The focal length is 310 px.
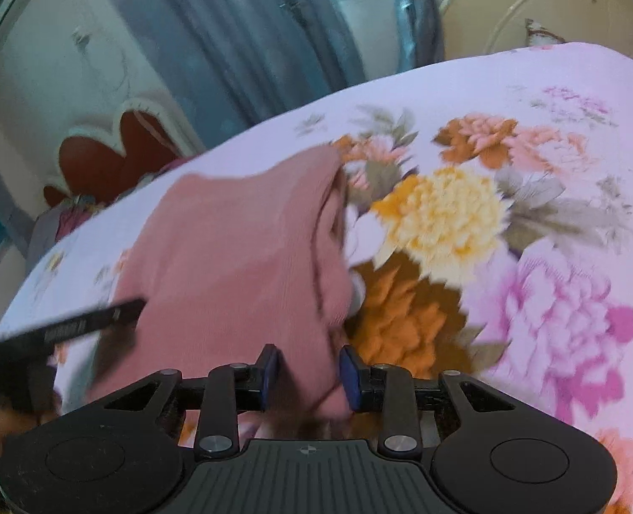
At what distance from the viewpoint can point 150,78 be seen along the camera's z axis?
124.5 centimetres

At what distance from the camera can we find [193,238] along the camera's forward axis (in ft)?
0.764

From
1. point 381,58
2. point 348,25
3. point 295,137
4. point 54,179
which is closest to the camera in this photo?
point 295,137

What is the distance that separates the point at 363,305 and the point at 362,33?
1.308 meters

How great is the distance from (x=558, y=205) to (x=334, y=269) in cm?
18.6

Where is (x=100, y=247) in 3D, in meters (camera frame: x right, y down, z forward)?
(-0.438, -0.025, 0.530)

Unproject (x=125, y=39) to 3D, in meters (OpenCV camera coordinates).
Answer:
(-0.937, -1.115, 1.075)

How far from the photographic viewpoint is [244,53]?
1.111 m

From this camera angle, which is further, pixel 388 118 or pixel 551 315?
pixel 388 118

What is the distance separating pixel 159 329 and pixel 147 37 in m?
1.494

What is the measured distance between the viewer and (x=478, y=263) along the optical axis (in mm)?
192

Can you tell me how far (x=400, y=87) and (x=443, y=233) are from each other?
12.94 inches

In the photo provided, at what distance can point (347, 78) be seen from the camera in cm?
113.4

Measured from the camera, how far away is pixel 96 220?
701mm

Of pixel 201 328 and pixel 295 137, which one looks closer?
pixel 201 328

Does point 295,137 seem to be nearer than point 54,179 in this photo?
Yes

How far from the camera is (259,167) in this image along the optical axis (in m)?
0.419

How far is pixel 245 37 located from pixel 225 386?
139.4 centimetres

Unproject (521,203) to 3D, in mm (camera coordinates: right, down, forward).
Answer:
(160, -44, 206)

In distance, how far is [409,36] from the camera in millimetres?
983

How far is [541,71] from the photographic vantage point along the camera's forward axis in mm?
331

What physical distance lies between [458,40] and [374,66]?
39.3cm

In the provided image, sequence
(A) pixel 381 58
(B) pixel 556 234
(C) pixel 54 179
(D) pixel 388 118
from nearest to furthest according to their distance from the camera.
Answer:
(B) pixel 556 234
(D) pixel 388 118
(A) pixel 381 58
(C) pixel 54 179
